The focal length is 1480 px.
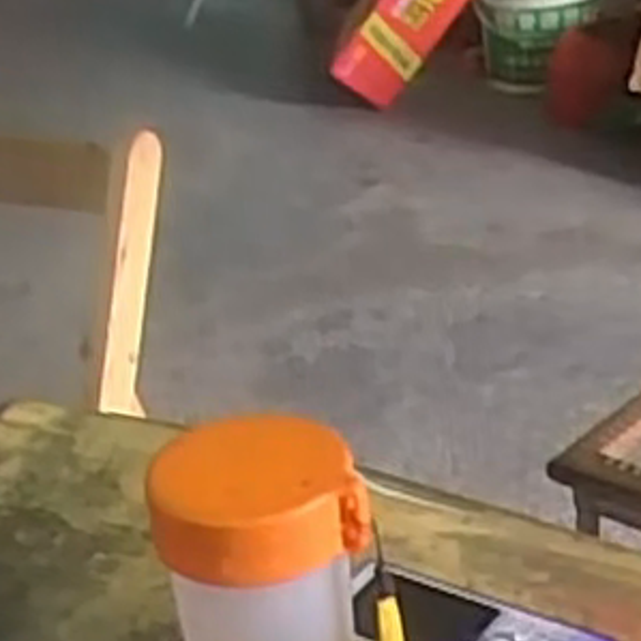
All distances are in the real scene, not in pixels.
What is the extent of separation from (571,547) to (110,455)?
0.252 meters

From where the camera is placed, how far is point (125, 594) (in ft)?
2.168

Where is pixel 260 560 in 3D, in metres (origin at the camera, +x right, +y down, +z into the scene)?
(-0.019, 0.078, 0.476)

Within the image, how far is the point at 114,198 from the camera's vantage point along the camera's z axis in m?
1.220

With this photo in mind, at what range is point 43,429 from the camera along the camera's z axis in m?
0.798

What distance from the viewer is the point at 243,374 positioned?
203.3cm

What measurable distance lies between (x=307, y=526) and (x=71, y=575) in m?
0.233

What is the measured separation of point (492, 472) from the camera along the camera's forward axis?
1.710 metres

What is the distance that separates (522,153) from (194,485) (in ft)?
7.414

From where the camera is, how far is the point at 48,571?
68.3 centimetres

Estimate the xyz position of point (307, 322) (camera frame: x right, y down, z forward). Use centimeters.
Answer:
(-1.8, 0.4, 215.3)

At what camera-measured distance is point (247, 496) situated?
0.485 m

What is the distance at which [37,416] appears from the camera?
80.2 cm

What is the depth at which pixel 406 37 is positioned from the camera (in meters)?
2.935

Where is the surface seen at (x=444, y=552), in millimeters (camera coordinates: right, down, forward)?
(57, 105, 667)

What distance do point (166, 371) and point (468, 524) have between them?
4.454 ft
